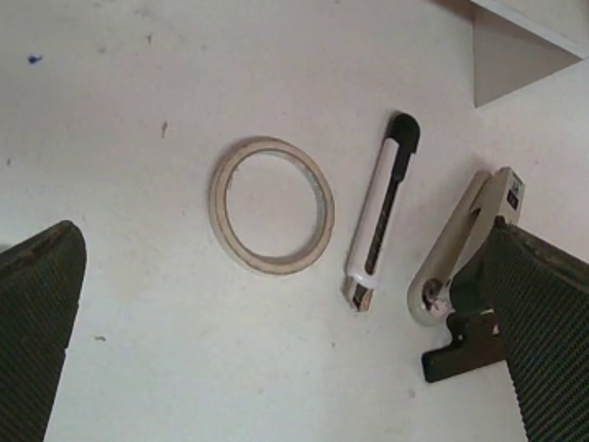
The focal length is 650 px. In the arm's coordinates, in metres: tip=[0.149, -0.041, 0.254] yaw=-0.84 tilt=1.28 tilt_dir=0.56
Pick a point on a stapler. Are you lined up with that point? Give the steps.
Stapler: at (463, 247)
Where the gripper would land if lowered vertically: (49, 325)
Gap right in the picture: about 0.289 m
Gap up in the picture: about 0.072 m
Picture right, in the arm's axes = (cos(yaw), sin(yaw)) = (cos(-0.84), sin(-0.84)) = (0.667, -0.745)
Picture up, in the arm's axes = (-sin(yaw), cos(yaw)) = (0.745, 0.667)
Move = gap right * picture right + gap up * picture up = 0.289 * (0.667, -0.745) + 0.072 * (0.745, 0.667) = (0.246, -0.167) m
Goal = tip + move = (0.149, -0.041) + (0.246, -0.167) = (0.395, -0.208) m
Distance to move = sqrt(0.246^2 + (-0.167)^2) = 0.297 m
Lined up (within 0.02 m)? 0.297 >= 0.02, so no
